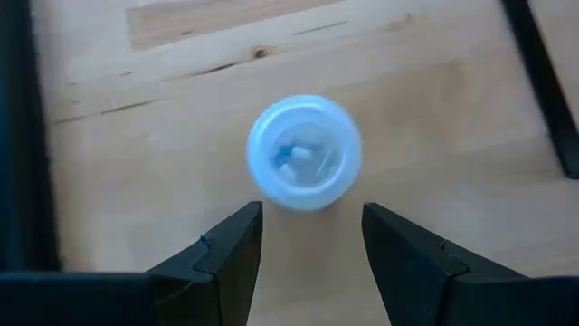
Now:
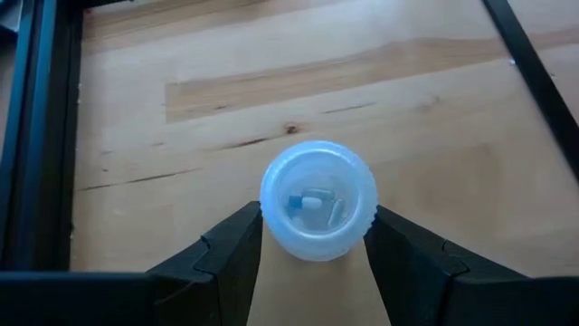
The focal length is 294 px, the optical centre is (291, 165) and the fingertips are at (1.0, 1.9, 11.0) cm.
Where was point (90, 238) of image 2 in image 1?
[69, 172]
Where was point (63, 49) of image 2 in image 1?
out of view
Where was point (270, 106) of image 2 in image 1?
[237, 29]
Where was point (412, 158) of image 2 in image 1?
[382, 78]
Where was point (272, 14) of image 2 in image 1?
out of view
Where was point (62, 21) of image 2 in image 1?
out of view
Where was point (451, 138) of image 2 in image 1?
[421, 57]
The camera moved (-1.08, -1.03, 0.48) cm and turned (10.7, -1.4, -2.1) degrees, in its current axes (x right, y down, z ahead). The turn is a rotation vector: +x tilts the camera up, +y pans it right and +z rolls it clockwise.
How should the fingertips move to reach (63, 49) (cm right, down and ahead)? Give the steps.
Match in image 1: out of view, so can't triangulate
Depth by eye ≈ 17.1 cm
Right of the camera ≈ -13.4 cm
Down from the camera ≈ -6.9 cm
From the fingertips = (right, down, depth) − fingertips = (-13.4, -6.9, 17.1) − (1.0, 1.9, 11.0) = (-14.4, -8.8, 6.1) cm
If I closed now, would that point be between the fingertips? no
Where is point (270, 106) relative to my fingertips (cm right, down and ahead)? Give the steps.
Match in image 1: (237, 29)
Lens distortion: small
With the camera's turn undone = (237, 29) rotated by (-10.7, 1.4, 2.1) degrees = (251, 90)
Shift in x = 251 − 270 = -19 px
Pixels from centre = 251 − 291 = -40 px
Depth = (focal length × move right − pixels from centre × move ahead) / shift = (294 × (-1.08) − (-40) × 0.48) / (-19) = (-317.52 − (-19.2)) / (-19) = -298.32 / (-19) = 15.7 cm
Right of the camera = (x − centre x) × depth / focal length = (270 − 291) × 15.7 / 294 = -1.1 cm
Down from the camera = (y − centre y) × depth / focal length = (106 − 165) × 15.7 / 294 = -3.2 cm
From the fingertips = (right, down, depth) − fingertips = (-1.1, -3.2, 15.7) − (1.0, 1.9, 11.0) = (-2.1, -5.1, 4.7) cm
If I closed now, would that point be between the fingertips? no
